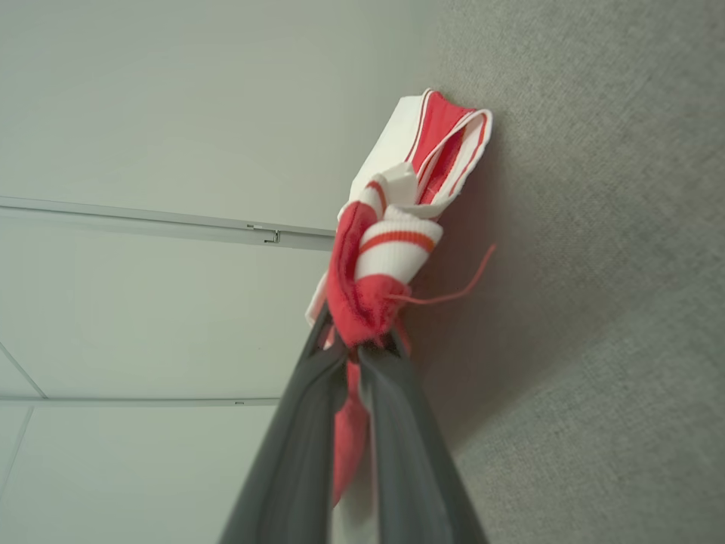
- Seen from the camera, which is farther off, point [174, 372] or point [591, 176]?
- Point [174, 372]
- Compute the depth of point [562, 202] in camera coordinates.
- Roughly 0.149 meters
- Checking: how far is point [225, 326] from my camera right now?
- Roughly 1.020 meters
- Point [99, 391] or point [285, 223], farther from camera?
- Point [99, 391]
- How far is point [587, 297] from where the picture was taken?
- Roughly 0.137 meters
